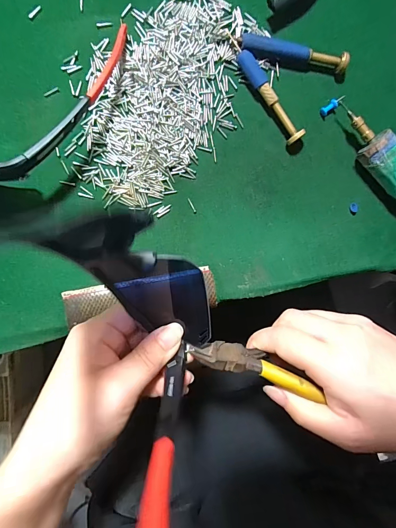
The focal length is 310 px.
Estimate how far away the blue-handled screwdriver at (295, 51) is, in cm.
24.8
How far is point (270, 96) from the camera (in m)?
0.24
